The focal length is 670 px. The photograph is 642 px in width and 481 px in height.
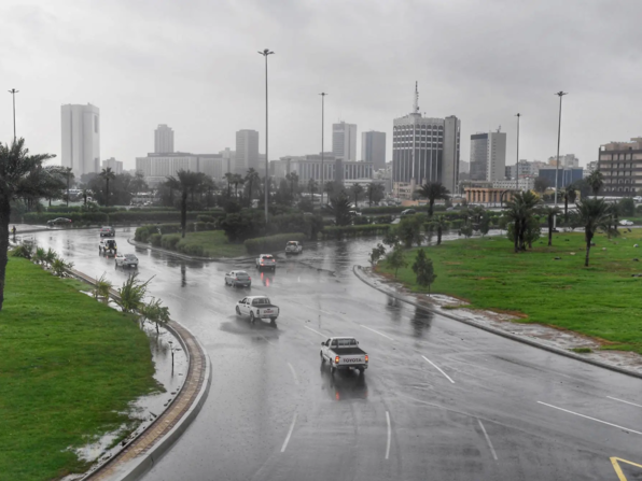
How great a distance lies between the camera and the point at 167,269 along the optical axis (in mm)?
59800

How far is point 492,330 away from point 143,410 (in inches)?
813

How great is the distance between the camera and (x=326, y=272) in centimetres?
6037

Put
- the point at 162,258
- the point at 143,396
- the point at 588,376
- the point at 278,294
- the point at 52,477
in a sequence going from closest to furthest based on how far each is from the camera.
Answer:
the point at 52,477, the point at 143,396, the point at 588,376, the point at 278,294, the point at 162,258

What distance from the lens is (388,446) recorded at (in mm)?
18568

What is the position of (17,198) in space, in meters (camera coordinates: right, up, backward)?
(-16.32, 2.26, -36.12)

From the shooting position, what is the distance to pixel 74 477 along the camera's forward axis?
1606cm

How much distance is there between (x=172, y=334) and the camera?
3374cm

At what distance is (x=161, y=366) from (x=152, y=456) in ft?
32.4

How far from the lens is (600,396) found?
23855mm

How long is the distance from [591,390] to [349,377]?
909cm

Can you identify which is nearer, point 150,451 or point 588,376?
point 150,451

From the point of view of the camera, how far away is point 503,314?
4040 centimetres

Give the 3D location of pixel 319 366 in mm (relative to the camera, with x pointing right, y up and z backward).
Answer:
(-66, -5235, -27675)

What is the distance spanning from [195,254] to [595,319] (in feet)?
147

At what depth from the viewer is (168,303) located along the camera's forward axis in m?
42.1

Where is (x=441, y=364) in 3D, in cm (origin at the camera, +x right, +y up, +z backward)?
(510, -526, -2819)

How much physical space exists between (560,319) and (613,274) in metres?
23.6

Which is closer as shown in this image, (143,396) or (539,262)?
(143,396)

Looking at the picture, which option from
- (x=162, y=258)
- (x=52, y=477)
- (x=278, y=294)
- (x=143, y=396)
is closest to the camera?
(x=52, y=477)

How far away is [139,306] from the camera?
122ft

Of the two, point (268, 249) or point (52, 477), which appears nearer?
point (52, 477)

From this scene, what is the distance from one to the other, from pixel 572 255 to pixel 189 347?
58003 millimetres
